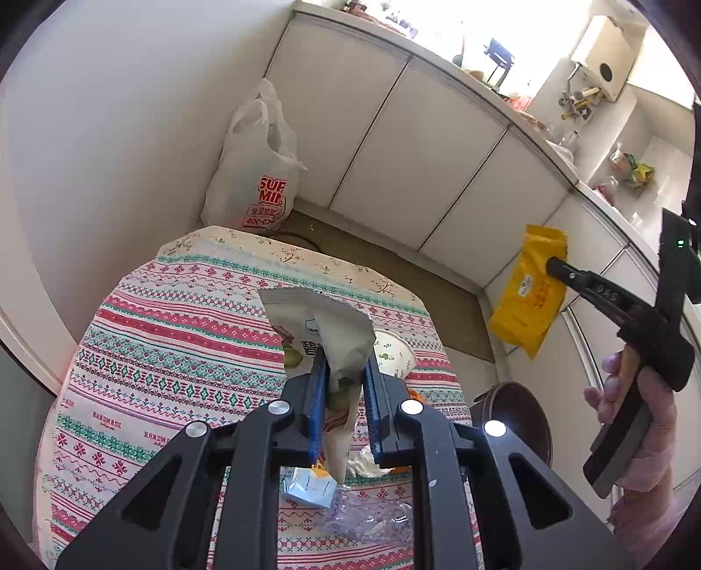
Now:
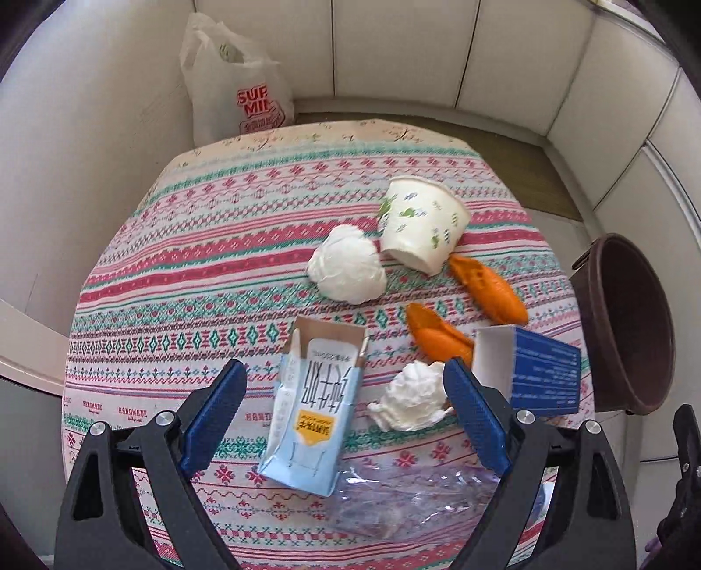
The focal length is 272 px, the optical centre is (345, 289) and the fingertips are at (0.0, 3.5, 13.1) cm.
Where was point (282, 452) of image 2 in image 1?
[301, 481]
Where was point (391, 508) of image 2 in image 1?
[354, 525]
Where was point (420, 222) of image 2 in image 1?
[390, 364]
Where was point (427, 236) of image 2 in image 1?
[392, 373]
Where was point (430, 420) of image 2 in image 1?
[380, 473]
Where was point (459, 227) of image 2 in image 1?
[409, 369]
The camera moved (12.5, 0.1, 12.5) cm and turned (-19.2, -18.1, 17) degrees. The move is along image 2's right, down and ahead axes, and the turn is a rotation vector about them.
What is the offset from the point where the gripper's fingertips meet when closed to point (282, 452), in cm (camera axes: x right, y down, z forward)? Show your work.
In image 1: (301, 481)
Lens distortion: too large to triangulate
Estimated depth ≈ 15.1 cm
Right of the camera ≈ -4.2 cm
Down from the camera ≈ 10.7 cm
From the fingertips = (right, down, depth) − fingertips = (-4.2, 10.7, 15.1) − (0.0, 3.5, 13.1) = (-4.2, 7.2, 2.0) cm
Is that point where the fingertips would close? no
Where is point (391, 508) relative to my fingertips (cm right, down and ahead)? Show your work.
In image 1: (354, 525)
Lens distortion: too large to triangulate
Estimated depth ≈ 15.3 cm
Right of the camera ≈ 3.4 cm
Down from the camera ≈ 16.5 cm
From the fingertips = (right, down, depth) − fingertips = (3.4, 16.5, 15.3) − (0.0, 3.5, 13.1) = (3.4, 13.0, 2.2) cm
Is that point where the fingertips would close? no
